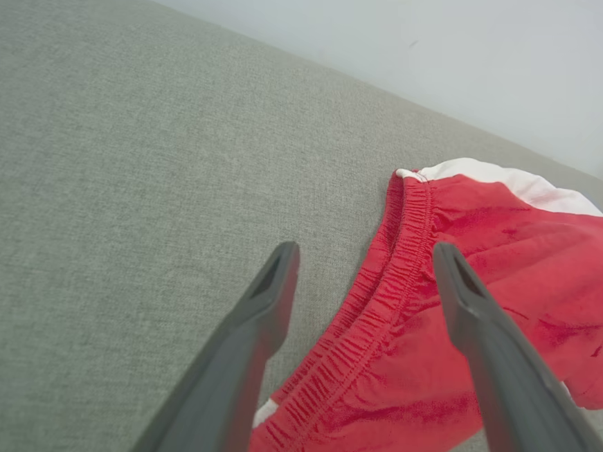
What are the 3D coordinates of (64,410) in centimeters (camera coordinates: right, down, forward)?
(-9.1, 7.1, 13.7)

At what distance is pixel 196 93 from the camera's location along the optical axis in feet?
0.834

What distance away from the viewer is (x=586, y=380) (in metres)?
0.180

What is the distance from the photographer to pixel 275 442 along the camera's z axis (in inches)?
5.65

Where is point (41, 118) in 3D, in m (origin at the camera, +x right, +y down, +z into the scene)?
(-0.141, -0.058, 0.205)

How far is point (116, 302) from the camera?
0.161 meters

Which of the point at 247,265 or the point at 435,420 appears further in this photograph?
the point at 247,265

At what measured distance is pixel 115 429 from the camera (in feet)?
0.453

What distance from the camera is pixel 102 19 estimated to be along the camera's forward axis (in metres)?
0.277

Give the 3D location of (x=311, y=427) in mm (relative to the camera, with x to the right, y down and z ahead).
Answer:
(4, 86, 139)

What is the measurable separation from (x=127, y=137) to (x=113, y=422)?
5.96 inches

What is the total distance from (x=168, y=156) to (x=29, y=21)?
14.8 cm

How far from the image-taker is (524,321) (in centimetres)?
16.5

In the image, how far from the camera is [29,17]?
25.3 cm

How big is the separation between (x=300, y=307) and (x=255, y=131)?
0.132 metres

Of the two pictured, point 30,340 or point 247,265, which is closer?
point 30,340

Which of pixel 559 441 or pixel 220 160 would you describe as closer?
pixel 559 441

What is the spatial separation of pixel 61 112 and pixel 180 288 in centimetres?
12.8

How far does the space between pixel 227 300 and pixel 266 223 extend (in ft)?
0.170

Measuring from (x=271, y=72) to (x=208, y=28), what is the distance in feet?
0.233

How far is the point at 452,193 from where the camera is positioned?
22.2 cm

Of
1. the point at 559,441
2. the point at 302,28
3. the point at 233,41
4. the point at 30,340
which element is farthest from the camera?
the point at 302,28

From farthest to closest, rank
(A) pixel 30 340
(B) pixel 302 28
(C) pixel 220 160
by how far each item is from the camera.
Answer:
(B) pixel 302 28, (C) pixel 220 160, (A) pixel 30 340
